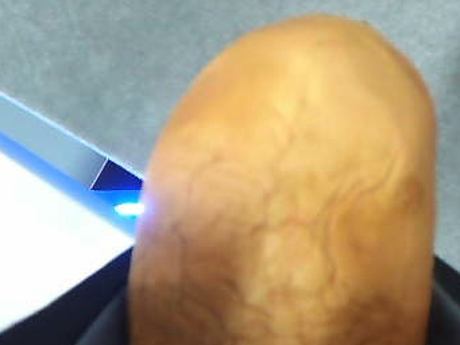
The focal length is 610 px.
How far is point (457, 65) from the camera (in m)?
0.264
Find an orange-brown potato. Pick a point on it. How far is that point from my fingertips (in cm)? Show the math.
Where the fingertips would meet: at (284, 254), depth: about 13.4 cm
Orange-brown potato: at (281, 274), depth: about 8.4 cm
Ahead = object depth - fingertip depth = 8.4 - 13.4 = -5.0 cm
Right of the fingertips: about 0.0 cm
Down from the fingertips: about -0.7 cm
Total distance = sqrt(ahead^2 + right^2 + down^2) = sqrt((-5.0)^2 + 0.0^2 + (-0.7)^2) = 5.0 cm
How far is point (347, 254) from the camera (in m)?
0.086
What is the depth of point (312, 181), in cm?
8.6
